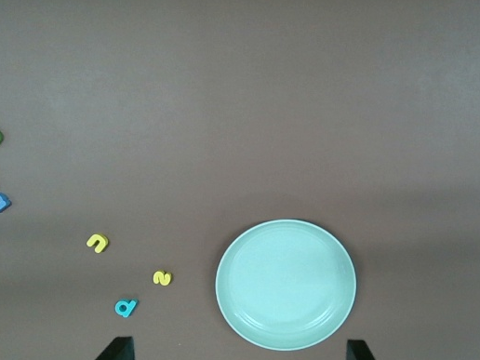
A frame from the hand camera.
Not the length, the width: how wide is the blue plate?
1. 19.7 cm 2. 87.2 cm 3. 183.5 cm 4. 41.4 cm
-> 1
distance camera the blue plate
1. 35.8 cm 2. 76.8 cm 3. 52.5 cm
-> 3
